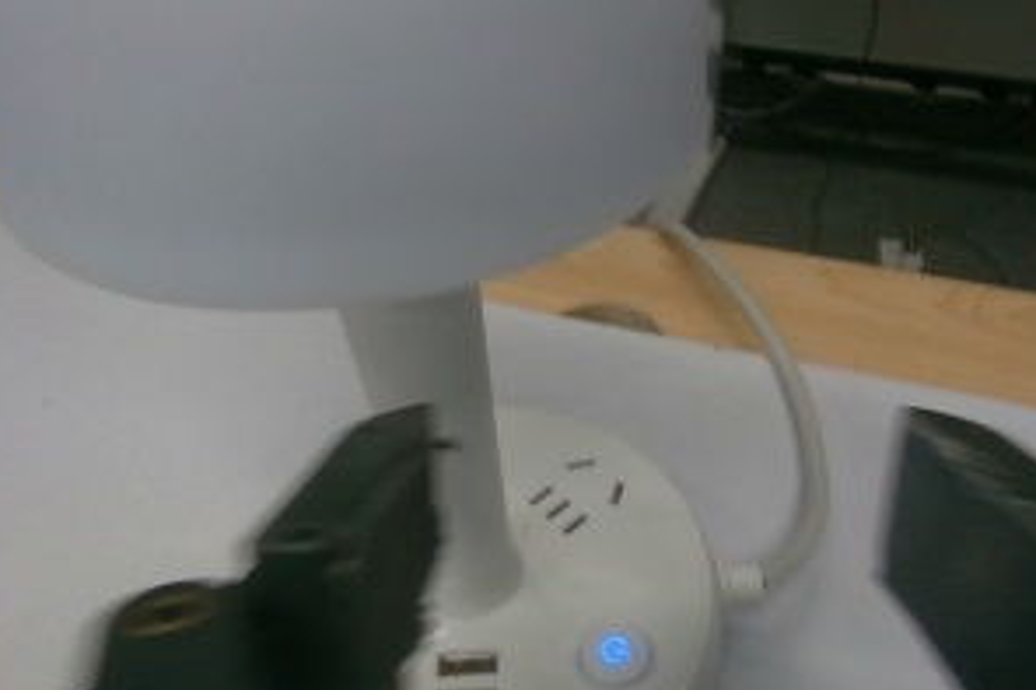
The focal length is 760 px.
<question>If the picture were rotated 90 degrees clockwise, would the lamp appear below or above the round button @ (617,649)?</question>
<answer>above</answer>
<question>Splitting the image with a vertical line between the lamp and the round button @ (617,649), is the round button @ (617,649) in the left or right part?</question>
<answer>right</answer>
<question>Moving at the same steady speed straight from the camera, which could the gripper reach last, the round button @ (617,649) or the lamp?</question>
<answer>the round button</answer>
